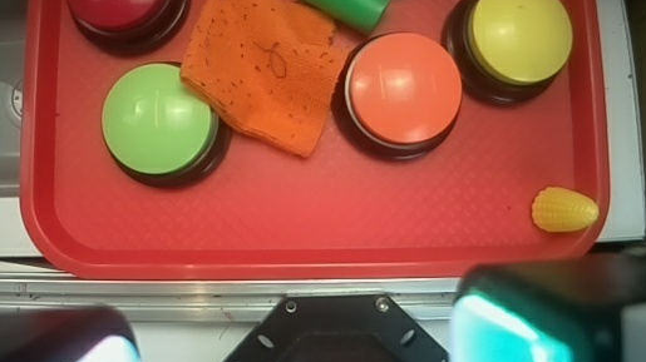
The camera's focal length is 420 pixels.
estimated width of the orange button at <405, 89> = 7.3 centimetres.
the green-capped button at <158, 120> depth estimate = 25.2 centimetres.
direct distance the orange button at <405, 89>–the orange cloth rag at <275, 63> = 8.3 centimetres.
camera depth of the red tray = 28.7 centimetres.
the green-capped button at <158, 120> width (real) = 6.1 centimetres.
